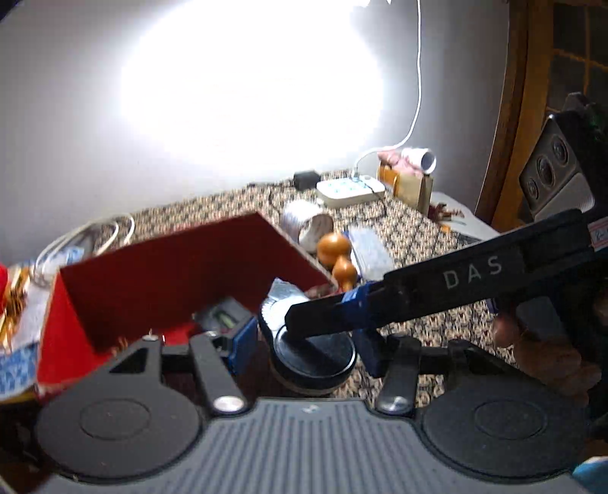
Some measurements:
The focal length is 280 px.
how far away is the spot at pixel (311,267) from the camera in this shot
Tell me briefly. Looks like 26.7 cm.
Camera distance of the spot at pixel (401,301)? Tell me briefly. Roughly 8.9 cm from the viewpoint.
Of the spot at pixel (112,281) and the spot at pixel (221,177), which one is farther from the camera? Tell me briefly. The spot at pixel (221,177) is more distant.
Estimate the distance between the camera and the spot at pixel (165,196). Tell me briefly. The camera is 63.9 cm from the spot at pixel (165,196).
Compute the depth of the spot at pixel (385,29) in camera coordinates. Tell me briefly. I'd estimate 65.2 cm.
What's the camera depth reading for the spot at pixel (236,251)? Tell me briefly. 36.8 cm.
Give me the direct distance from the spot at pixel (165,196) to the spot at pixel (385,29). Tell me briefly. ~81.0 cm
